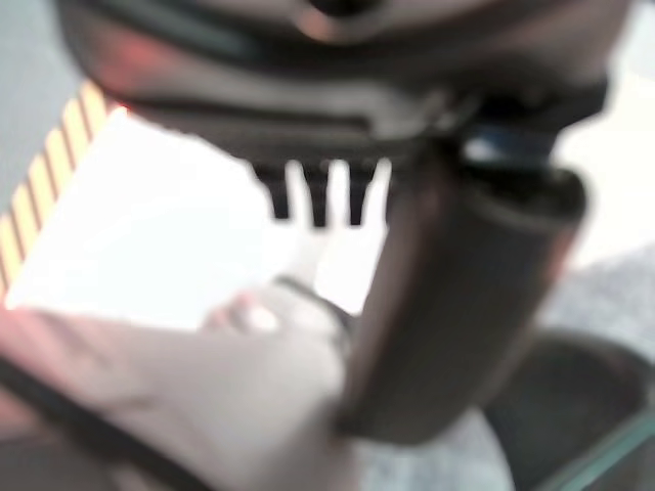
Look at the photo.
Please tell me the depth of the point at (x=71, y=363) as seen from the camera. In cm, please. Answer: 7.9 cm
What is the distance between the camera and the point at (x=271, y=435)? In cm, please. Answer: 9.5 cm
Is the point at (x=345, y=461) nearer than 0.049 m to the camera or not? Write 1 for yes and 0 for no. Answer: 0
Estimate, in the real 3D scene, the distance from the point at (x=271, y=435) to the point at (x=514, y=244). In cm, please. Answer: 8.8 cm
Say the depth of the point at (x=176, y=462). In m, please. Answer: 0.077 m
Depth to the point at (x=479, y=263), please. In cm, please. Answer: 5.1 cm
